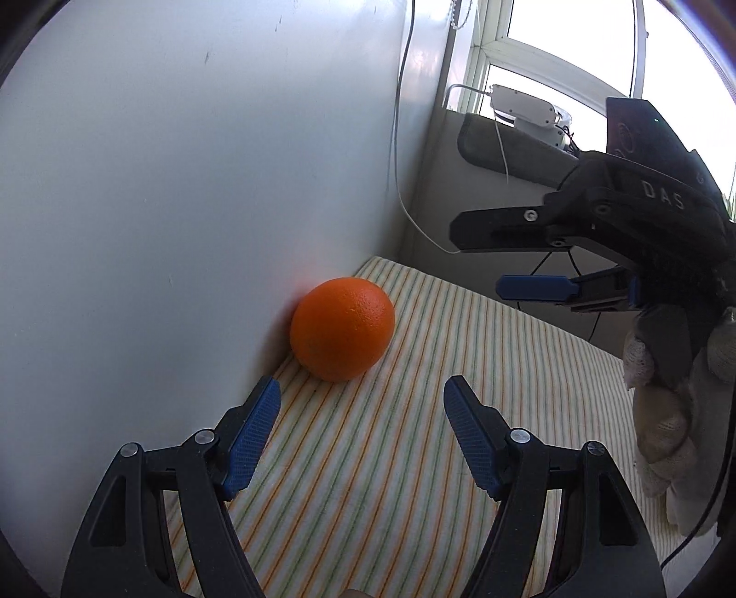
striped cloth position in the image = (414, 436)
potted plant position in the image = not visible
